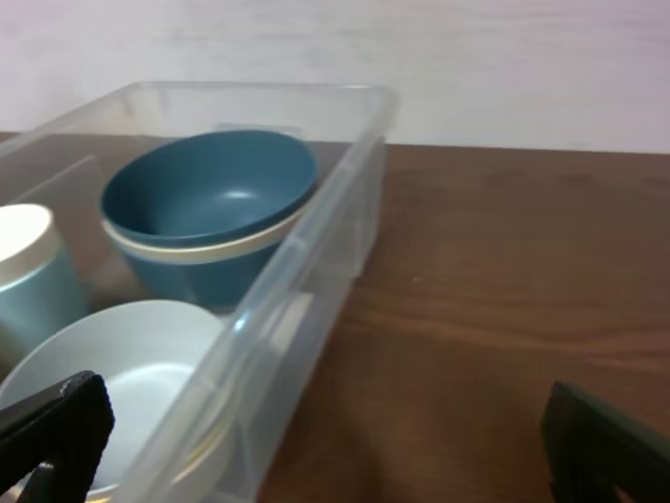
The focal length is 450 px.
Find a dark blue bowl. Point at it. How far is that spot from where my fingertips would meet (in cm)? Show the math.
Where the fingertips would meet: pixel (318, 416), depth ≈ 9.5 cm
Dark blue bowl: pixel (219, 183), depth ≈ 42.5 cm
Forward = object depth - fingertip depth = 42.5 - 9.5 = 33.0 cm
Right of the fingertips ≈ -9.3 cm
Down from the fingertips ≈ -9.6 cm
Total distance = sqrt(forward^2 + right^2 + down^2) = sqrt(33.0^2 + (-9.3)^2 + (-9.6)^2) = 35.6 cm
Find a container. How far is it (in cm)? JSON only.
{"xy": [49, 168], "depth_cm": 37.0}
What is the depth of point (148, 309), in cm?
27.6
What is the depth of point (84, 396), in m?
0.087
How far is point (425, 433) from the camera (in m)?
0.267
